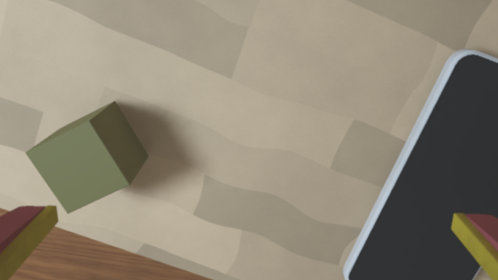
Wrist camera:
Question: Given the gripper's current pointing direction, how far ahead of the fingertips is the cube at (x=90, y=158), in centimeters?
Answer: 9.4 cm

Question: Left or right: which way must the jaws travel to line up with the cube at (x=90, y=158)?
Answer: left

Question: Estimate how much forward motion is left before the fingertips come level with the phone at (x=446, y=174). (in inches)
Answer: 4.9 in

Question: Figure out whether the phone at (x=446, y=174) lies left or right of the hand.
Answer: right

